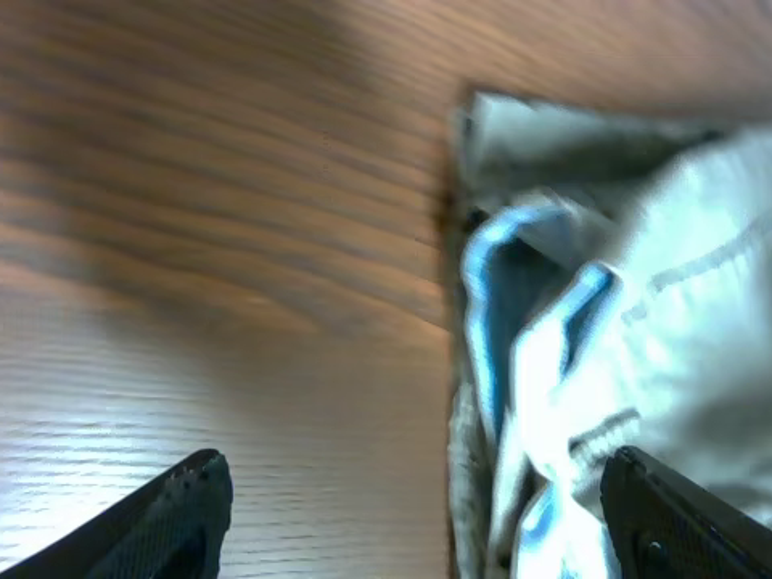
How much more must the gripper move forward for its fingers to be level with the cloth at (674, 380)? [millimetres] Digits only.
134
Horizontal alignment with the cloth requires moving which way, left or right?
right
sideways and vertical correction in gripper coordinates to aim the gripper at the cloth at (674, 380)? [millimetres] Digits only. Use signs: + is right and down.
122, 76
